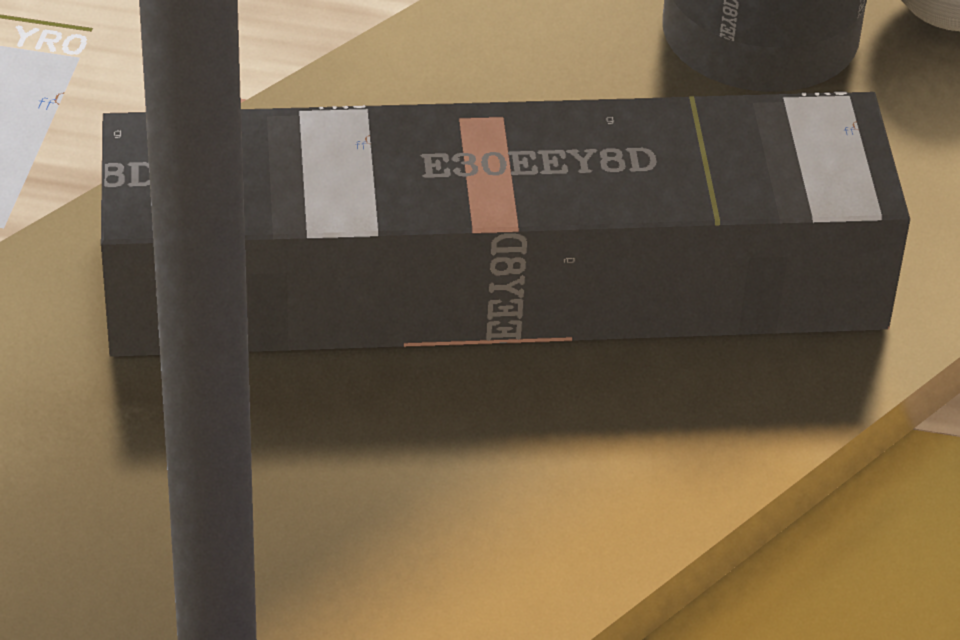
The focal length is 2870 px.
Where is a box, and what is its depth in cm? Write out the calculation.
Location: (537, 221)
Endpoints: (573, 100), (580, 339)
Size in pixels = sqrt((580 - 573)^2 + (339 - 100)^2) = 239 px
Physical size ≈ 5.7 cm
Depth = focal length * physical size / size in pixels = 2870 * 5.7 / 239 = 68.4 cm
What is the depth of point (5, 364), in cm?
67.2
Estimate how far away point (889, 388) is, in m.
0.677
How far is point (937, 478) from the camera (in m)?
0.678
